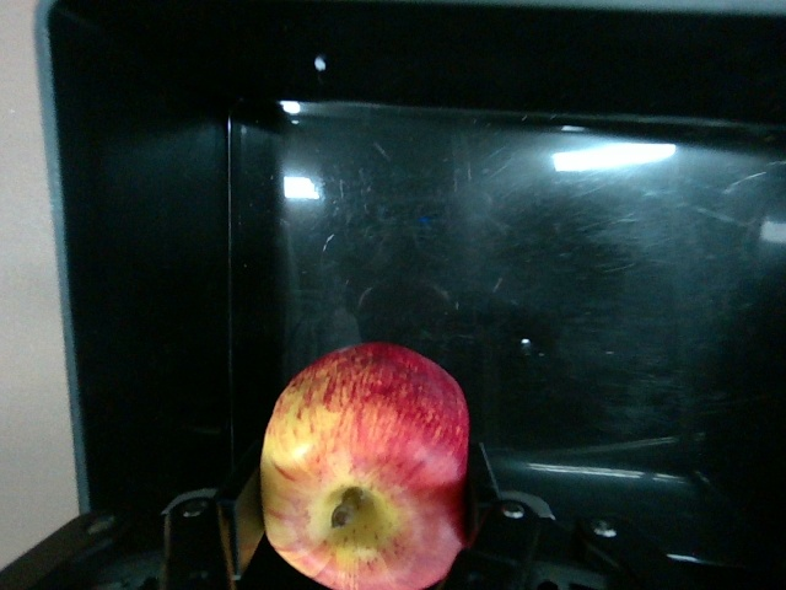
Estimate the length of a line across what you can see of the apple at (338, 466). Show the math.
Actual span ≈ 5.8 cm
Edge pixels: (260, 466), (467, 466)
Span in the image = 467 − 260 = 207 px
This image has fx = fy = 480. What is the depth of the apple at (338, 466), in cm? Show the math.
Distance = focal length × actual span ÷ span in the image = 480 × 5.8 ÷ 207 = 13.4 cm
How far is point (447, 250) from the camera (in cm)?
22.8
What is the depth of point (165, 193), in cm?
18.3
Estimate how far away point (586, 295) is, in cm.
22.7
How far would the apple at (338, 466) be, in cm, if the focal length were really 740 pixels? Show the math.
Distance = focal length × actual span ÷ span in the image = 740 × 5.8 ÷ 207 = 20.7 cm
